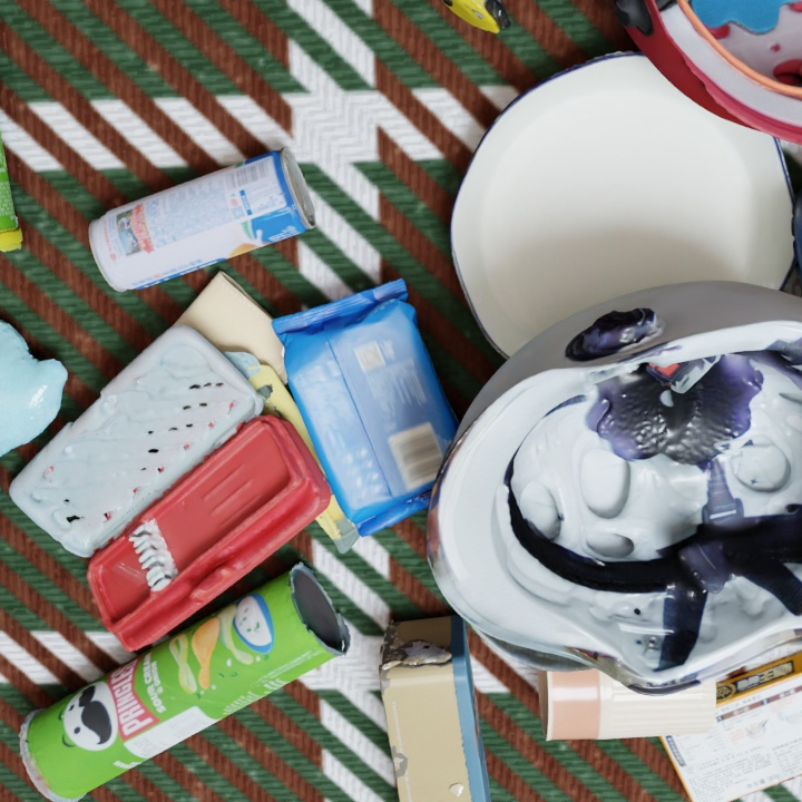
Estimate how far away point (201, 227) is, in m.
0.62
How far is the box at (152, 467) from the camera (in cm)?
68.1
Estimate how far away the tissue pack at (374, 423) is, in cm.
66.3
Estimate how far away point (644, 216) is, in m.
0.61
